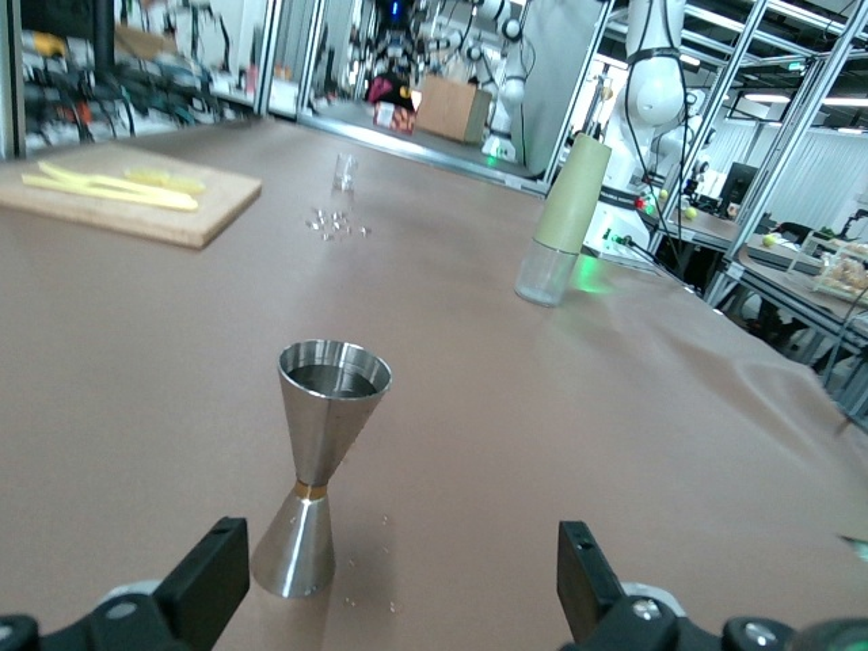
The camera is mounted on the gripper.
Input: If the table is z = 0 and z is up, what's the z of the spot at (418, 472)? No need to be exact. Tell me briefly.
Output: Its height is 0 cm.
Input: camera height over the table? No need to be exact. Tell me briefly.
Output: It's 23 cm up.
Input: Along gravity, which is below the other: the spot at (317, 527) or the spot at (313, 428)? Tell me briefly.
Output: It's the spot at (317, 527).
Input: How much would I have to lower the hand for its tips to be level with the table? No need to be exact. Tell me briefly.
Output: The tips are 10 cm up.
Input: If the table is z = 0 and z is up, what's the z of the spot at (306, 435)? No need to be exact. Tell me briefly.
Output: Its height is 9 cm.
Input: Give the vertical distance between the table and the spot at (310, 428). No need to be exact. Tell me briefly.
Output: It's 9 cm up.
